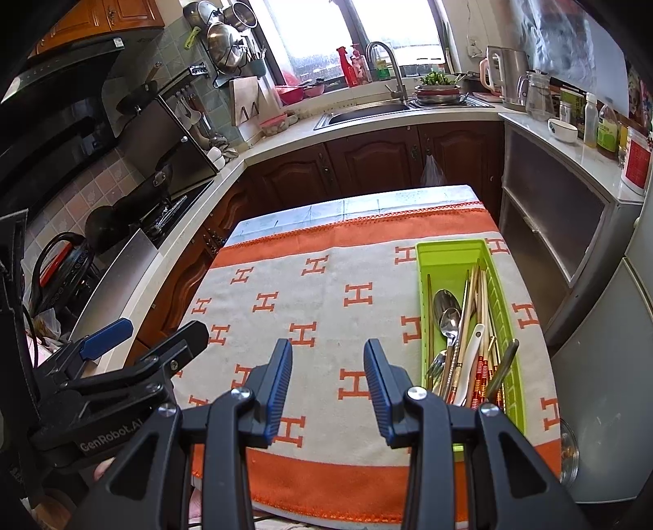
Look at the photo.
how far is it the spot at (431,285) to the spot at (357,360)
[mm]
161 mm
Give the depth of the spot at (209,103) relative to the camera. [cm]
86.2 cm
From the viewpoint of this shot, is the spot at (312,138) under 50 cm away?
no
